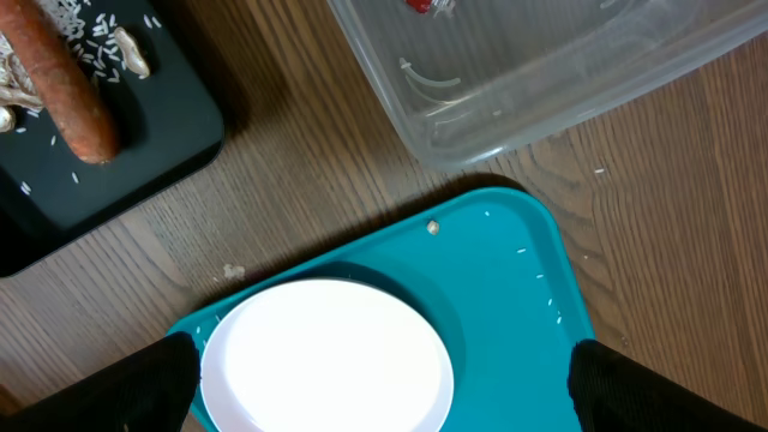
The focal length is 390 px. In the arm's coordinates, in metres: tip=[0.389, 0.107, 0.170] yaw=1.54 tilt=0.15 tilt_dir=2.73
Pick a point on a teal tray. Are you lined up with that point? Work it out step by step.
Teal tray: at (481, 275)
Spot straight below the gripper: (370, 185)
Gap right in the image ≈ 0.081 m
Gap up in the image ≈ -0.066 m
Image right, in the arm's axes = (cos(yaw), sin(yaw)) = (cos(1.54), sin(1.54)) = (0.031, 1.000)
Image up, in the arm's axes = (-sin(yaw), cos(yaw)) = (-1.000, 0.031)
Move = gap right × image right + gap up × image up = 0.081 × (0.031, 1.000) + (-0.066) × (-1.000, 0.031) = (0.069, 0.079) m
New position = tip + move = (0.389, 0.107) + (0.069, 0.079) = (0.458, 0.186) m
Length of the move = √(0.069² + 0.079²) = 0.105 m
Lined up (within 0.02 m)? 0.105 ≥ 0.02, so no
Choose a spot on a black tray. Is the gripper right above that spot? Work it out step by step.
Black tray: at (163, 108)
Spot straight below the gripper: (370, 185)
Gap right in the image ≈ -0.128 m
Gap up in the image ≈ 0.049 m
Image right, in the arm's axes = (cos(yaw), sin(yaw)) = (cos(1.54), sin(1.54)) = (0.031, 1.000)
Image up, in the arm's axes = (-sin(yaw), cos(yaw)) = (-1.000, 0.031)
Move = gap right × image right + gap up × image up = -0.128 × (0.031, 1.000) + 0.049 × (-1.000, 0.031) = (-0.053, -0.126) m
New position = tip + move = (0.389, 0.107) + (-0.053, -0.126) = (0.336, -0.019) m
Length of the move = √((-0.053)² + (-0.126)²) = 0.137 m
Lined up (within 0.02 m)? 0.137 ≥ 0.02, so no
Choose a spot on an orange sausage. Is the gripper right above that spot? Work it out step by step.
Orange sausage: at (76, 107)
Spot straight below the gripper: (370, 185)
Gap right in the image ≈ -0.165 m
Gap up in the image ≈ 0.051 m
Image right, in the arm's axes = (cos(yaw), sin(yaw)) = (cos(1.54), sin(1.54)) = (0.031, 1.000)
Image up, in the arm's axes = (-sin(yaw), cos(yaw)) = (-1.000, 0.031)
Move = gap right × image right + gap up × image up = -0.165 × (0.031, 1.000) + 0.051 × (-1.000, 0.031) = (-0.056, -0.163) m
New position = tip + move = (0.389, 0.107) + (-0.056, -0.163) = (0.333, -0.056) m
Length of the move = √((-0.056)² + (-0.163)²) = 0.172 m
Lined up (within 0.02 m)? 0.172 ≥ 0.02, so no
